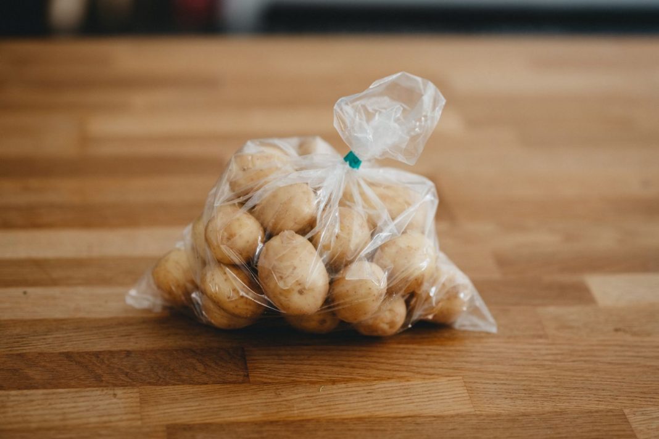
line length the potato seen at (x=389, y=203) to the bag of potatoes seen at (x=324, y=231): 68 mm
the potato seen at (x=389, y=203) depth (from camera): 822 mm
the bag of potatoes seen at (x=324, y=231) camera range: 782 mm
range to the spot at (x=469, y=225): 964 mm
Distance (the spot at (x=469, y=225), the spot at (x=587, y=269)): 115 mm
the spot at (x=590, y=328) depth: 845 mm
